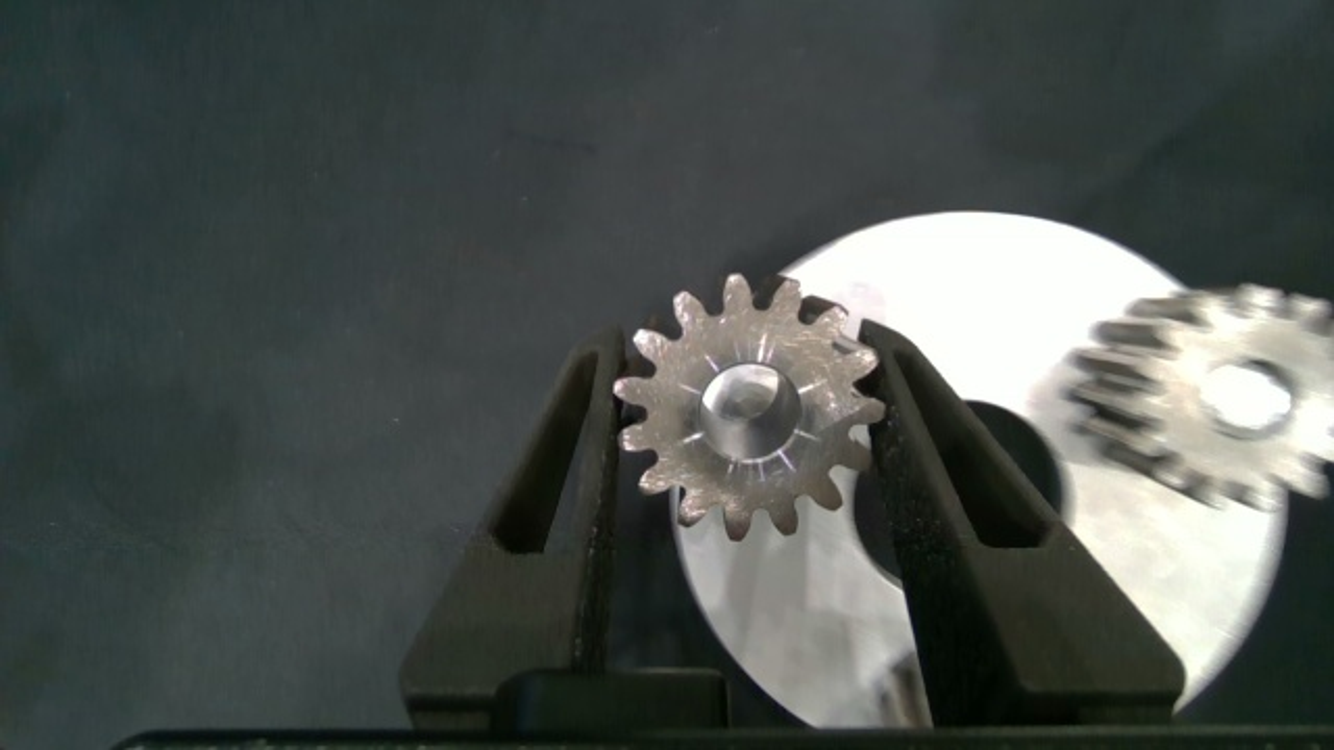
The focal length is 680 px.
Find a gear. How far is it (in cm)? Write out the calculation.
Position in the image: (753, 403)
Endpoints: (734, 275), (762, 509)
Span in the image = √((762 − 734)² + (509 − 275)²) = 236 px
True span ≈ 3.7 cm
Distance = focal length × true span ÷ span in the image = 680 × 3.7 ÷ 236 = 10.7 cm
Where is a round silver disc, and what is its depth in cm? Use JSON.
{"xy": [993, 284], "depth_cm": 15.3}
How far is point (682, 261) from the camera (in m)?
0.176
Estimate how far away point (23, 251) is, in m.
0.212
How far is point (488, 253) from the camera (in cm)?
18.5
